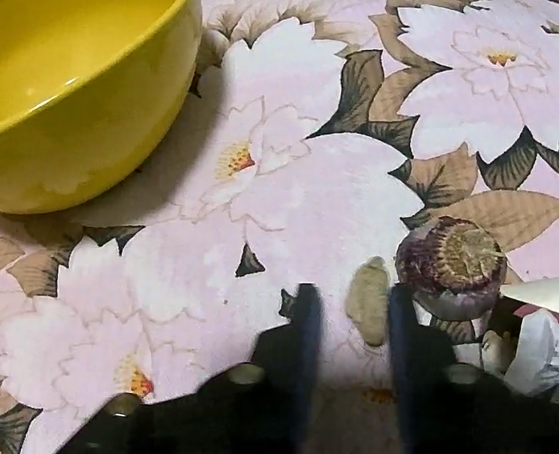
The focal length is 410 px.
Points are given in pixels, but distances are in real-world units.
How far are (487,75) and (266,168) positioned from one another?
98mm

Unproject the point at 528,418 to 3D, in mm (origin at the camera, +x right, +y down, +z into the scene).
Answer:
(45, 38, 60)

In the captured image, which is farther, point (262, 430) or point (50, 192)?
point (50, 192)

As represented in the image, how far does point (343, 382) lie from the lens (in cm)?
11.0

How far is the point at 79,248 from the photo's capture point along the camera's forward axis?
139 mm

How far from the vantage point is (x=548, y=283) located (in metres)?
0.093

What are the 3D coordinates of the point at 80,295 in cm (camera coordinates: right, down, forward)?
(-6.9, 2.4, 12.8)

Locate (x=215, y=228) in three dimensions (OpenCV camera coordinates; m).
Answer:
(-0.022, 0.001, 0.139)

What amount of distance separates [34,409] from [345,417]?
3.82 inches

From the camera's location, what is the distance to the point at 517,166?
13.1cm

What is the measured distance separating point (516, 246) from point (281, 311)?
8.1cm

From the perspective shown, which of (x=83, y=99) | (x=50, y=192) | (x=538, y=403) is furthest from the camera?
(x=50, y=192)

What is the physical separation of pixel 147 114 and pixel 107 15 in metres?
0.095

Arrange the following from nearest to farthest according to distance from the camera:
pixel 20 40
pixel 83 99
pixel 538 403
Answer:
pixel 538 403 < pixel 83 99 < pixel 20 40

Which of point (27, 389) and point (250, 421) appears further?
point (27, 389)

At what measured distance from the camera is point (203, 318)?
12.3 cm

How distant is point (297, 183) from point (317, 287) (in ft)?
0.125

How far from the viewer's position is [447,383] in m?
0.075

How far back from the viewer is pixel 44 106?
0.298ft

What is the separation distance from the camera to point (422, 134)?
14.1 centimetres

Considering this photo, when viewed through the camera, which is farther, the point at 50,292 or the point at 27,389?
the point at 50,292

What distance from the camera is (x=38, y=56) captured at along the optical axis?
0.173 metres

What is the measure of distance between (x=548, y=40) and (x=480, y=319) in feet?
0.464
